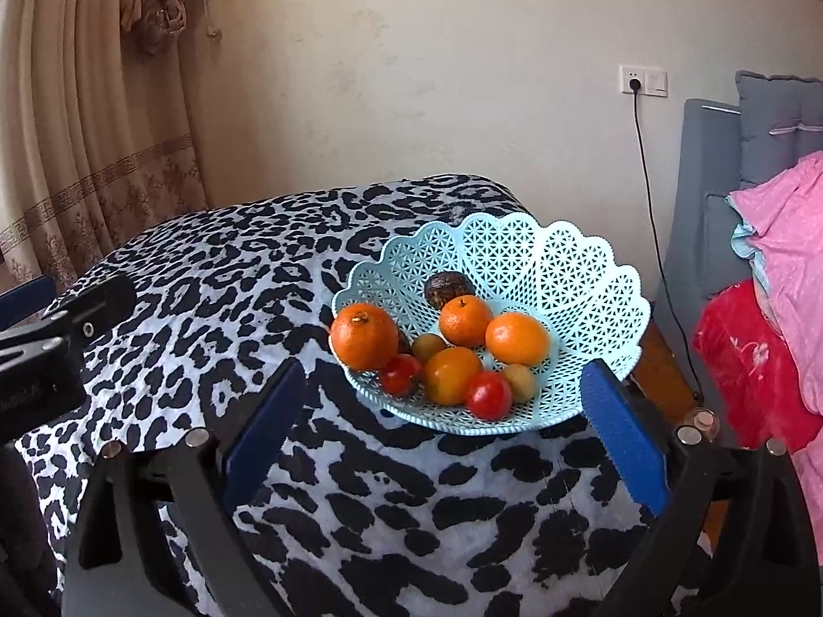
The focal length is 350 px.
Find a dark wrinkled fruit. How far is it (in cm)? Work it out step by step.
Pixel: (448, 285)
Edge pixels: (425, 297), (467, 278)
Size in pixels = √((467 - 425)² + (297 - 278)²) = 46 px
Physical size ≈ 3.6 cm
Distance = focal length × physical size / size in pixels = 350 × 3.6 / 46 = 27.4 cm
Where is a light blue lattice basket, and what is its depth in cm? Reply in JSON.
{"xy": [563, 277], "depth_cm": 28.9}
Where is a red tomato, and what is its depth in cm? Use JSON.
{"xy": [489, 401], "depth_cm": 18.5}
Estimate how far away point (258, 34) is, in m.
0.855
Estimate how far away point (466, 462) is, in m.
0.184
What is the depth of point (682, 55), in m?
0.800
